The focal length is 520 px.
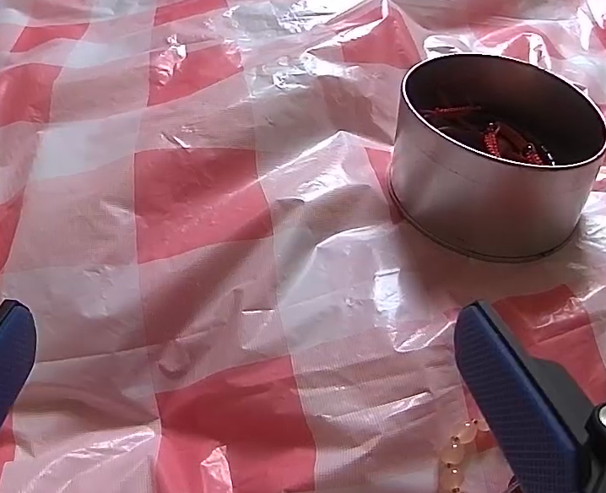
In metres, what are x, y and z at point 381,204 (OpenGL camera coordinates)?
(0.035, 0.018, -0.232)

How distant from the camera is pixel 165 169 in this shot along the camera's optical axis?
221 millimetres

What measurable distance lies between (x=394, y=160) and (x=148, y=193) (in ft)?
0.358

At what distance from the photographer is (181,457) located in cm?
16.5

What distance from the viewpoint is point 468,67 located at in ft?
0.802

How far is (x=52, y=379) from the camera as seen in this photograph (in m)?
0.174

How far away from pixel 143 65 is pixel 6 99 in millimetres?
87

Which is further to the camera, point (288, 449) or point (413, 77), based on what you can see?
point (413, 77)

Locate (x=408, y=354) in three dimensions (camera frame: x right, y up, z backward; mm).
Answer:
(36, -38, -175)

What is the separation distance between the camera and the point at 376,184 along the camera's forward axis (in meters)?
0.239

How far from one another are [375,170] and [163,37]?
0.175 m

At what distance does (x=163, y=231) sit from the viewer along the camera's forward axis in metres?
0.206

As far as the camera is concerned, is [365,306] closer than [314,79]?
Yes

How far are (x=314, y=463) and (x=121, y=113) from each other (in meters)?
0.202

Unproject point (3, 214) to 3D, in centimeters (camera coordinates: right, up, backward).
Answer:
(-13.6, 1.1, -21.1)

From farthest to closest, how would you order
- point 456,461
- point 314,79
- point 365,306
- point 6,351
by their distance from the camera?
point 314,79 → point 365,306 → point 456,461 → point 6,351

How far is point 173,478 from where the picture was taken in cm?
15.8

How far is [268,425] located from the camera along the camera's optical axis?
165 millimetres

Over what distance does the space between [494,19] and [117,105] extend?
26.8 centimetres

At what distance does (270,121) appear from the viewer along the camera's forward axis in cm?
24.6

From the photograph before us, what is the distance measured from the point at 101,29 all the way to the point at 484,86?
0.277 metres

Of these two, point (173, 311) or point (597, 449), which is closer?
point (597, 449)

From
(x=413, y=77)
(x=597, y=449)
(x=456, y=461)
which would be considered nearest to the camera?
(x=597, y=449)
